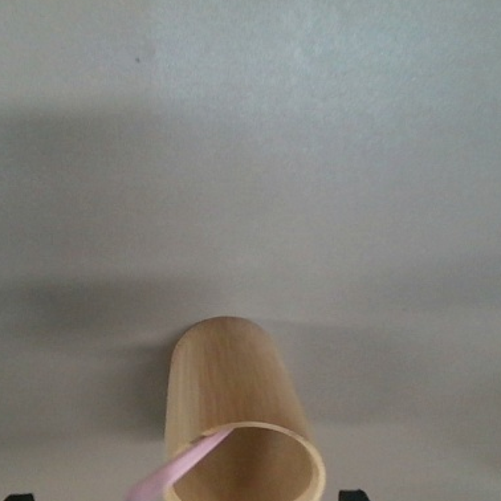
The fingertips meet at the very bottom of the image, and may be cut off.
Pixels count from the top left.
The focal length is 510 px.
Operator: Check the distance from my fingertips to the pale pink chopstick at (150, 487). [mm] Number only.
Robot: 15
